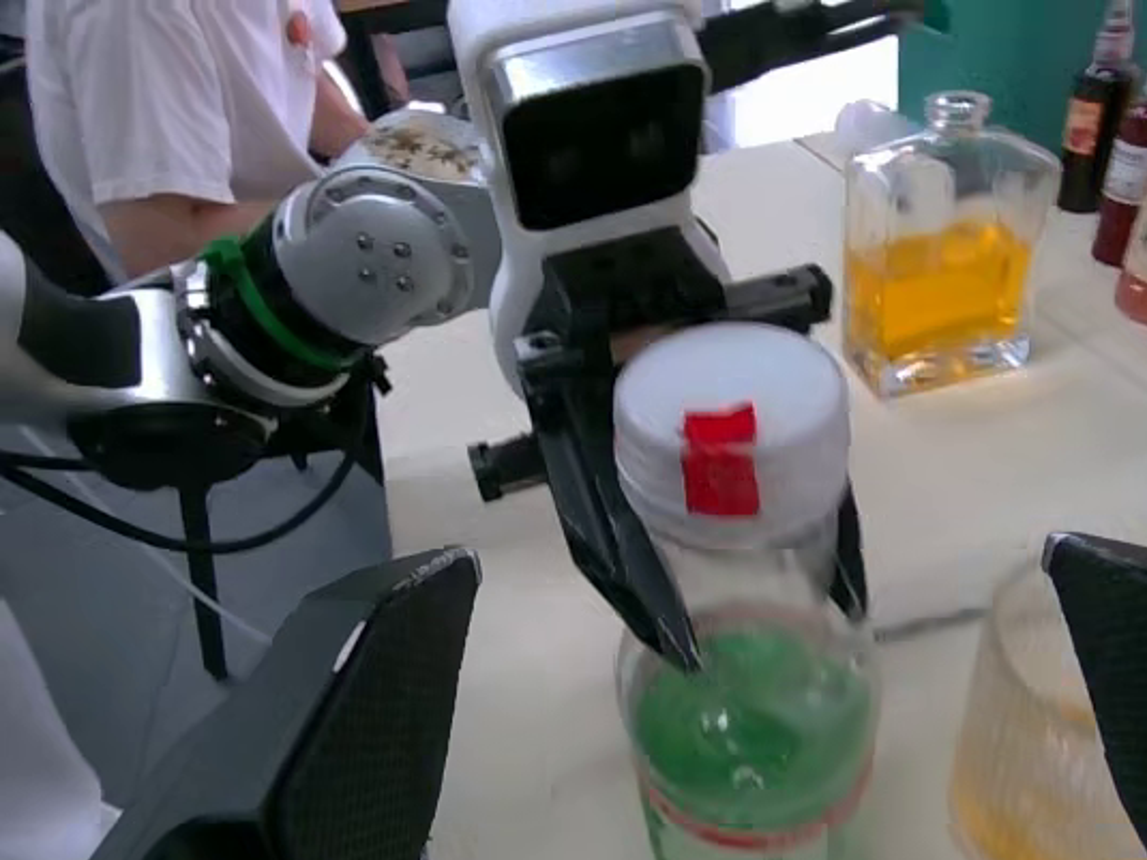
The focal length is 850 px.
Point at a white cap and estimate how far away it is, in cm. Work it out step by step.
Location: (757, 477)
Edges: (616, 435), (847, 435)
Apparent size = 847 - 616 = 231 px
Physical size ≈ 3.5 cm
Depth = focal length * physical size / apparent size = 850 * 3.5 / 231 = 12.9 cm
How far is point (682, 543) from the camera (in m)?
0.134
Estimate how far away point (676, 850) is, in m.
0.194
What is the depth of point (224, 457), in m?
0.322
